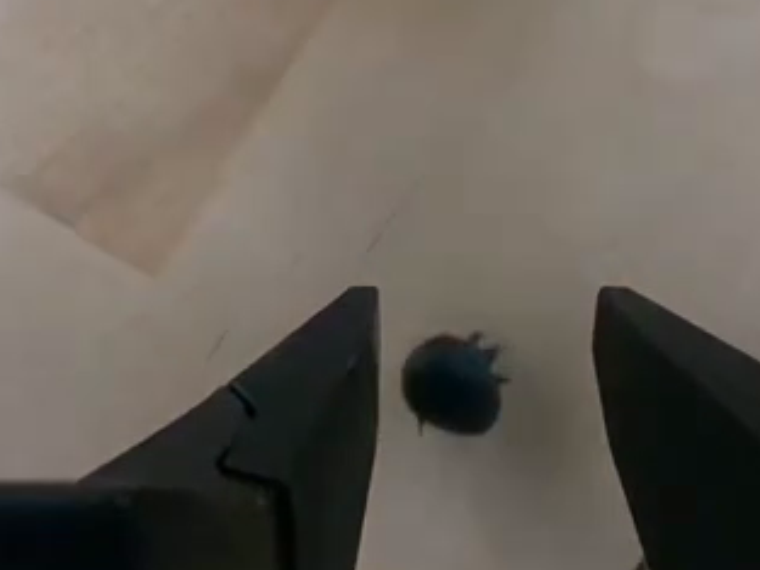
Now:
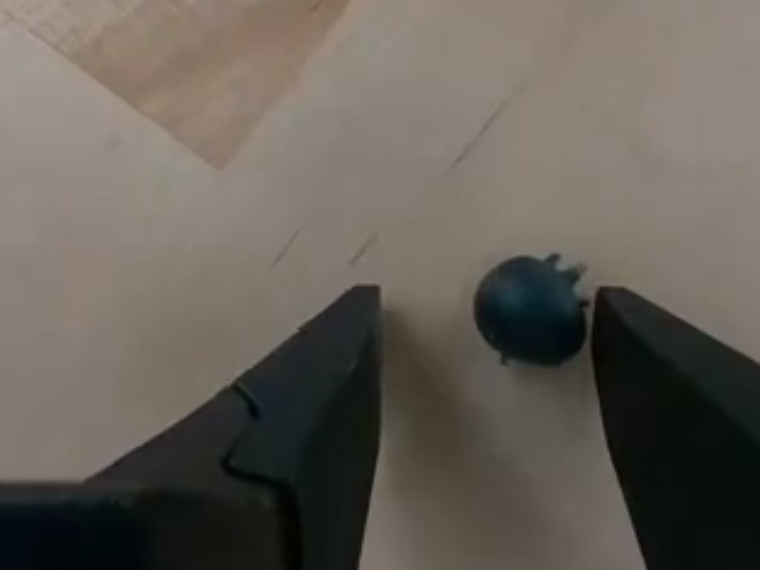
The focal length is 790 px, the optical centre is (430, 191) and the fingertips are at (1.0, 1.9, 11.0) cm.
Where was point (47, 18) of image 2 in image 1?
out of view
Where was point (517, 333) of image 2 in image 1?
[444, 405]
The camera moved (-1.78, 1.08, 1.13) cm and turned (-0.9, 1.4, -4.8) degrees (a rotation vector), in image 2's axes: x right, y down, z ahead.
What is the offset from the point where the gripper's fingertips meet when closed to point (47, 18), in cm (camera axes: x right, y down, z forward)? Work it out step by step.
In image 1: out of view, so can't triangulate
Estimated depth ≈ 10.8 cm
Right of the camera = (x - centre x) × depth / focal length = (47 - 430) × 10.8 / 790 = -5.2 cm
Down from the camera = (y - centre y) × depth / focal length = (18 - 191) × 10.8 / 790 = -2.4 cm
From the fingertips = (right, down, depth) - fingertips = (-5.2, -2.4, 10.8) - (1.0, 1.9, 11.0) = (-6.2, -4.3, -0.2) cm
Would the fingertips close on that exact spot? no
